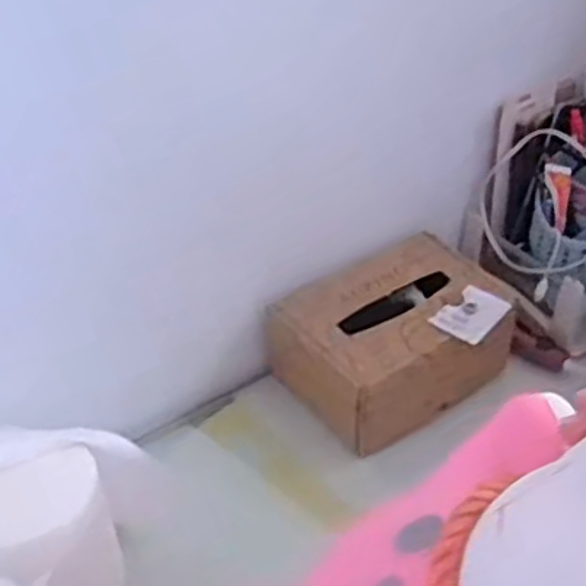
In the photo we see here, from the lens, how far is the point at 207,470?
0.702 metres

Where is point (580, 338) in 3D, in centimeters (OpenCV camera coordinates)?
(27.9, 4.4, 78.4)

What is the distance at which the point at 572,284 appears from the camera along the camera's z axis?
29.45 inches

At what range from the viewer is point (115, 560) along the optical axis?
23.65 inches

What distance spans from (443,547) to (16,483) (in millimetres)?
382

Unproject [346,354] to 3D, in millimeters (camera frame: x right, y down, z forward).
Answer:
(44, 51, 675)

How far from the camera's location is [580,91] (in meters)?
0.827

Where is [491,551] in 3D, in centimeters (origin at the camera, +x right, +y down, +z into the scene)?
(6.2, 8.0, 25.0)

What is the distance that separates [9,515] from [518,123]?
21.58 inches

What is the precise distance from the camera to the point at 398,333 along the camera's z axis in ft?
2.278

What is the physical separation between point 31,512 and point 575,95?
62.0cm

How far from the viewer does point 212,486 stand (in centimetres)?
69.8

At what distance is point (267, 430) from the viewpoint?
27.71 inches

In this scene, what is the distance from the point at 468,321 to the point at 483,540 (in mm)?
454

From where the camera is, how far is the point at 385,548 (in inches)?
11.36

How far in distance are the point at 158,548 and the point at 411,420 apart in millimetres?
238

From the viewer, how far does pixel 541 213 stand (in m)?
0.798
